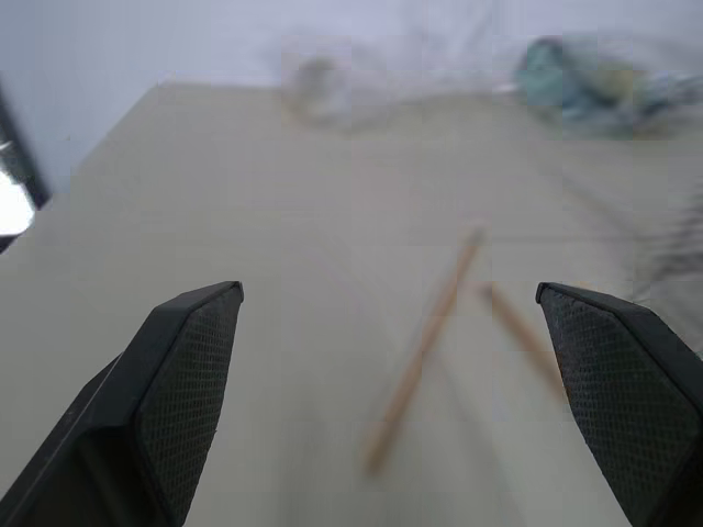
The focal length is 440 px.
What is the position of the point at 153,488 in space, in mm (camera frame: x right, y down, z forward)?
(-28, 31, 60)

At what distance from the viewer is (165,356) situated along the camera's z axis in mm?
65

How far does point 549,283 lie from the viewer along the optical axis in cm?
9.9

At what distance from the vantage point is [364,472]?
184 mm

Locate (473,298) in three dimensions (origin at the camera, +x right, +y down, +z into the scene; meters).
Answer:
(0.079, 0.021, 0.279)

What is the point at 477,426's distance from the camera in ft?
0.674

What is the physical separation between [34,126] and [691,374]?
1.063 metres

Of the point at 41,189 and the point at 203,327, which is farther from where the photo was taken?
the point at 41,189

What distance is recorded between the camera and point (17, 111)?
814 mm

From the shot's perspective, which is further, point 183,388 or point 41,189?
point 41,189

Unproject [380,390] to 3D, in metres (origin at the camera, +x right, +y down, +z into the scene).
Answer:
(0.015, 0.063, 0.220)

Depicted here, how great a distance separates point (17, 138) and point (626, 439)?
3.541ft

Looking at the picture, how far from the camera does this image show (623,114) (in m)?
0.510

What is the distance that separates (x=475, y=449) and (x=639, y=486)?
137mm

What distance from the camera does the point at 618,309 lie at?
0.076 meters

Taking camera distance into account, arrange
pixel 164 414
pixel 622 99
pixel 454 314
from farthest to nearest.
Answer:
pixel 622 99, pixel 454 314, pixel 164 414

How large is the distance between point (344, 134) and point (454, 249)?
223 mm

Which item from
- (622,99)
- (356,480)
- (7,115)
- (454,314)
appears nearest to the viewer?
(356,480)

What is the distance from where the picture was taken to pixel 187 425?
0.070 m

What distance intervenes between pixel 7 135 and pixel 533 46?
3.166 ft

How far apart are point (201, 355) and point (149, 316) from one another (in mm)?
11

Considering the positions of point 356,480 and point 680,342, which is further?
point 356,480

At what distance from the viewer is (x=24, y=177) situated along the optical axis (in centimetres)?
87.6
